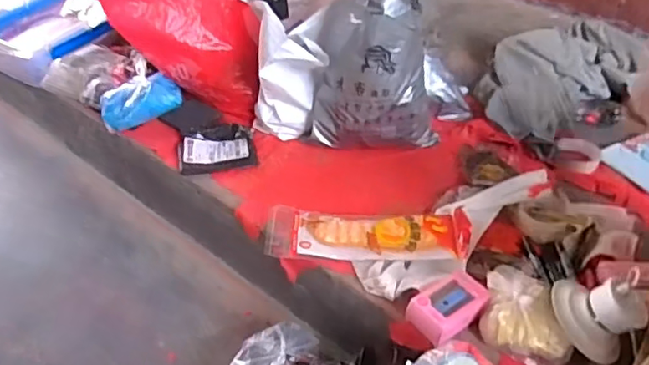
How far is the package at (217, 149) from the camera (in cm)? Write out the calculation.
Edge pixels: (178, 156), (253, 143)
Actual size ~ 15.3 cm
Size in the image = sqrt((253 - 178)**2 + (156 - 143)**2) = 76 px
Focal length ~ 570 px
Depth = focal length * actual size / size in the image = 570 * 15.3 / 76 = 114.8 cm
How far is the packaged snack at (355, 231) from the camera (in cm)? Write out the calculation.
Edge pixels: (264, 234), (472, 236)
Actual size ~ 35.1 cm
Size in the image = sqrt((472 - 264)**2 + (236 - 234)**2) = 208 px
Depth = focal length * actual size / size in the image = 570 * 35.1 / 208 = 96.2 cm
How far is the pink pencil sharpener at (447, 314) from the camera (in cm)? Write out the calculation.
Edge pixels: (474, 278), (420, 333)
Actual size ~ 11.3 cm
Size in the image = sqrt((474 - 420)**2 + (333 - 278)**2) = 77 px
Depth = focal length * actual size / size in the image = 570 * 11.3 / 77 = 83.6 cm
